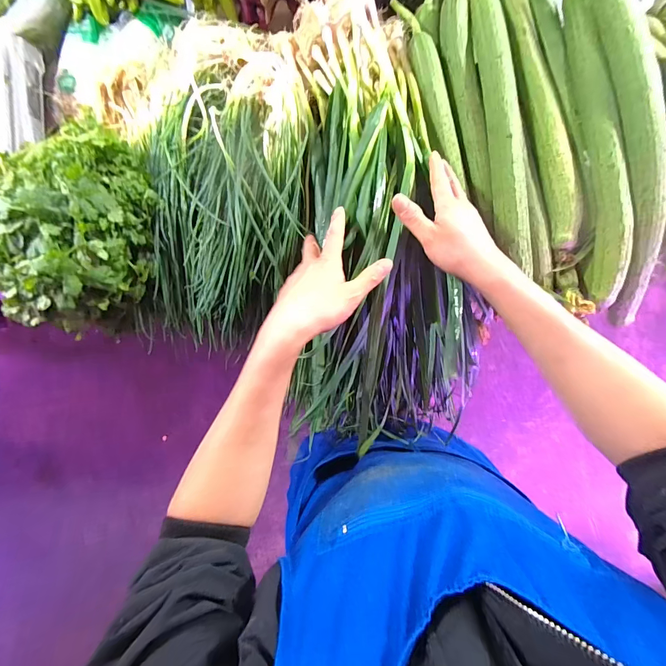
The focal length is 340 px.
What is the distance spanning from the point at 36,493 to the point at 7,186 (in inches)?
57.69

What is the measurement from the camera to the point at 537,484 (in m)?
1.350

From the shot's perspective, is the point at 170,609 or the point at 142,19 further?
the point at 142,19

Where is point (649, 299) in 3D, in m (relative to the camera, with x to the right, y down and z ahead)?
(1.182, -0.132, 1.353)

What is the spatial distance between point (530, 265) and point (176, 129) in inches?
19.60

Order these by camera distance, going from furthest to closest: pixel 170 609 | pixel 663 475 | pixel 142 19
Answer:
pixel 142 19
pixel 663 475
pixel 170 609

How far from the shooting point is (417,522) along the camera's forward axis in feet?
0.908

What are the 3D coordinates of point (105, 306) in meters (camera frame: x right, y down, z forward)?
(-0.307, -0.037, 0.443)

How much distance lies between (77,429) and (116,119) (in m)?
1.317

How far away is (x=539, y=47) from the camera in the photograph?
1.438 feet

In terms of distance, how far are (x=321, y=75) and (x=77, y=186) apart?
34.3cm

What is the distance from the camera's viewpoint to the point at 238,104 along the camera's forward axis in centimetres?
43.8

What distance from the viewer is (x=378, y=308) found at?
41.1 centimetres

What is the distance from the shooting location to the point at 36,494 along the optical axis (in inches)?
52.42

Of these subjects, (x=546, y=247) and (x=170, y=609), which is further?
(x=546, y=247)

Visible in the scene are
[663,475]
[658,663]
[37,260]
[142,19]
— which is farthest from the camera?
[142,19]

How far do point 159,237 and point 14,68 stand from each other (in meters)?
0.359

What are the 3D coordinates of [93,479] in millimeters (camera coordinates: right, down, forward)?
(-965, 582, 1362)

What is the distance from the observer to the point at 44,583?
1.397 m

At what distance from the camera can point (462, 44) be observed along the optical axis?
0.445 m

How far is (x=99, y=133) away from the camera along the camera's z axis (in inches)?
15.75

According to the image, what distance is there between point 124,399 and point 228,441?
128.8cm

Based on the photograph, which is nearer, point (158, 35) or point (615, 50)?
point (615, 50)
